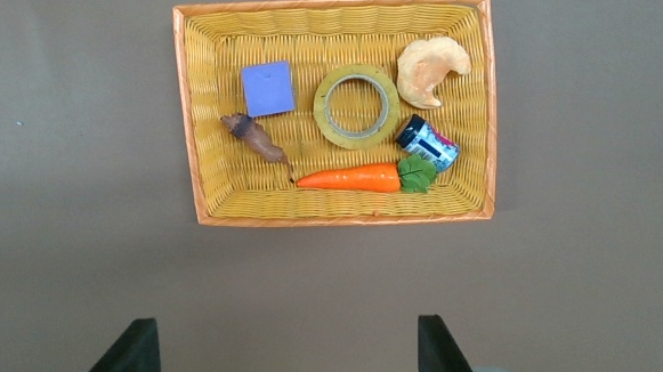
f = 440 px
Locate the tape with one point. Answer in JSON.
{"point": [323, 106]}
To point the jaws dead-on at the purple cube @ [267, 90], how much should they move horizontally and vertically in the end effector's frame? Report lengths in millimetres. Answer in JSON. Count right and down as positive.
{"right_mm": -50, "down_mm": -104}
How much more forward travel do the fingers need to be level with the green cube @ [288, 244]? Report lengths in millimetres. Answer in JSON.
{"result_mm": null}
